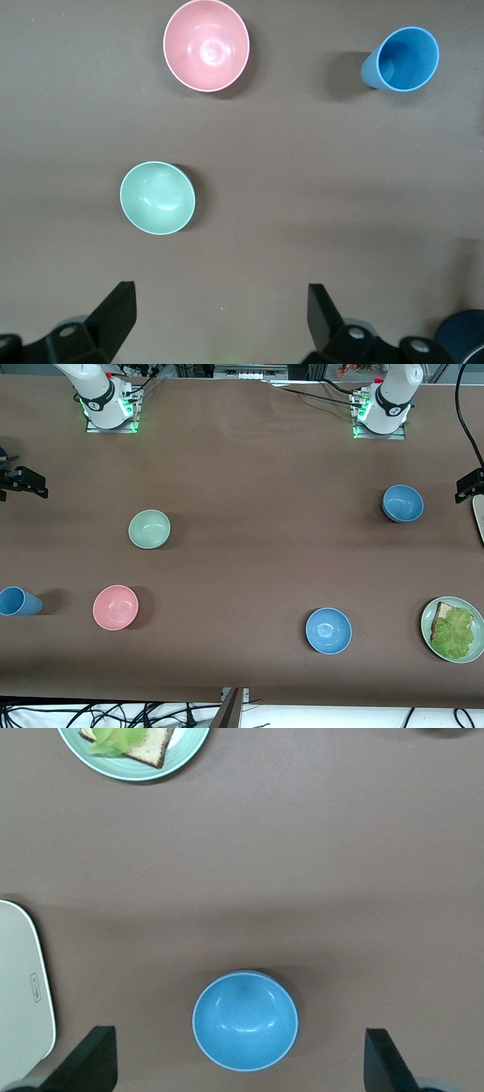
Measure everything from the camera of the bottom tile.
need width of the blue bowl near (243,1021)
(in inches) A rough figure will do.

5

How far is the blue bowl near (243,1021) from me, looking through this camera? (in inches) A rough figure will do.

23

